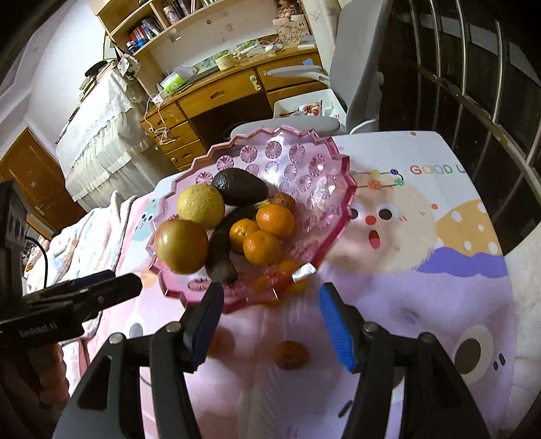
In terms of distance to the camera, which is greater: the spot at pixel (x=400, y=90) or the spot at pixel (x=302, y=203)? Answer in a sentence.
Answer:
Between the spot at pixel (x=400, y=90) and the spot at pixel (x=302, y=203), the one lying at greater depth is the spot at pixel (x=400, y=90).
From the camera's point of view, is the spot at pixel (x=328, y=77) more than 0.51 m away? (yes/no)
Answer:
Yes.
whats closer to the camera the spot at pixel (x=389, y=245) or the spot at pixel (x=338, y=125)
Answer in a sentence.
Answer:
Between the spot at pixel (x=389, y=245) and the spot at pixel (x=338, y=125), the one closer to the camera is the spot at pixel (x=389, y=245).
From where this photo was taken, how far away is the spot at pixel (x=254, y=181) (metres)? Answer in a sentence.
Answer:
Along the camera's viewing axis, the spot at pixel (x=254, y=181) is 0.280 m out.
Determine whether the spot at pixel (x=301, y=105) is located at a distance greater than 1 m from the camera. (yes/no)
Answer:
No.
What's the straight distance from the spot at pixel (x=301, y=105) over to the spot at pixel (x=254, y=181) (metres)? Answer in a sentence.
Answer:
The segment joining the spot at pixel (x=301, y=105) and the spot at pixel (x=254, y=181) has a length of 0.663 m.
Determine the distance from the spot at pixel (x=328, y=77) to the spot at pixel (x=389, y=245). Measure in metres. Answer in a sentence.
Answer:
The distance from the spot at pixel (x=328, y=77) to the spot at pixel (x=389, y=245) is 0.817 m.
